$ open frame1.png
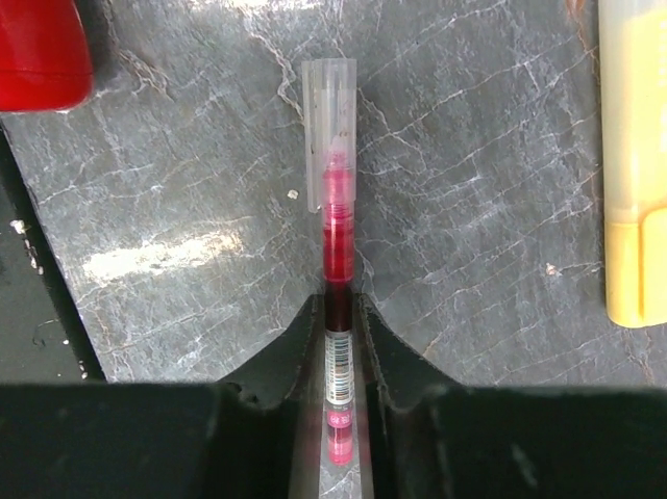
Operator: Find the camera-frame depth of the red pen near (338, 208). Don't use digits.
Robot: Thirteen centimetres.
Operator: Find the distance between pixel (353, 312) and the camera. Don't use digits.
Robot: Fourteen centimetres.
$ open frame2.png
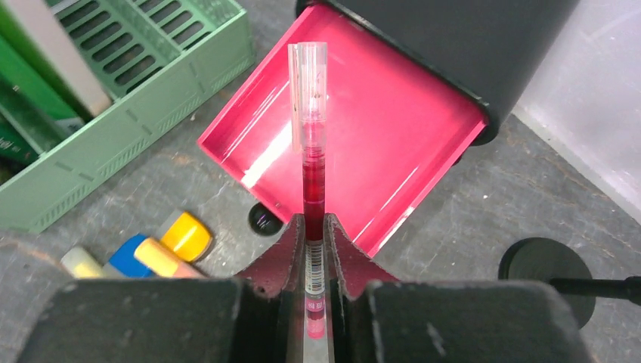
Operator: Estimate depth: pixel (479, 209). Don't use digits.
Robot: Forty-one centimetres.
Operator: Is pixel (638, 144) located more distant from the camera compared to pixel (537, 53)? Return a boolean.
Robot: True
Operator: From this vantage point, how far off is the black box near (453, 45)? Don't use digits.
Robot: Twenty-five centimetres.
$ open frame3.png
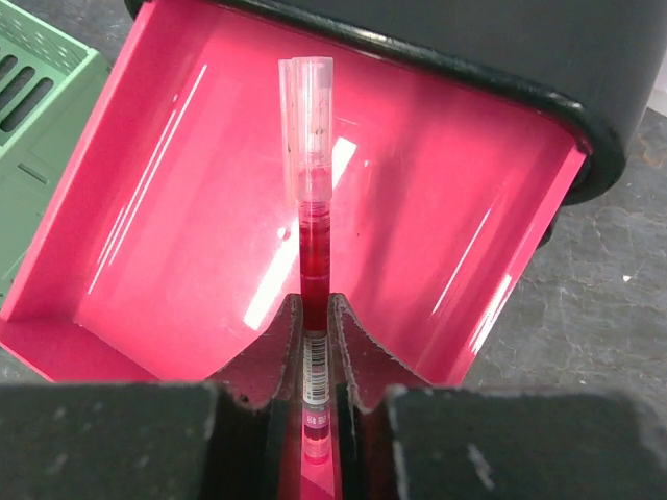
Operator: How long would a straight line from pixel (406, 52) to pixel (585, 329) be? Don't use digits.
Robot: Twenty-three centimetres.
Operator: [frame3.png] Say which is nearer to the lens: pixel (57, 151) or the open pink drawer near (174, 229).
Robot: The open pink drawer near (174, 229).
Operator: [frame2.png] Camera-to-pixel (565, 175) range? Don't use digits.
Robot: Forty-three centimetres.
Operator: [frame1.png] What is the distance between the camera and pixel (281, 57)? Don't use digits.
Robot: Thirteen centimetres.
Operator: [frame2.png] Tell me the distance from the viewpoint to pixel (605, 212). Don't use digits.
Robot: Forty-two centimetres.
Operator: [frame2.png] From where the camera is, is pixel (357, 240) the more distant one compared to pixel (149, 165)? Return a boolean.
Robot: False
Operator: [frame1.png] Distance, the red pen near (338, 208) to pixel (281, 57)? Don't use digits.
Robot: Five centimetres.
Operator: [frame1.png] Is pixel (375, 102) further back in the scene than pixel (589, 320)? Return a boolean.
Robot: False
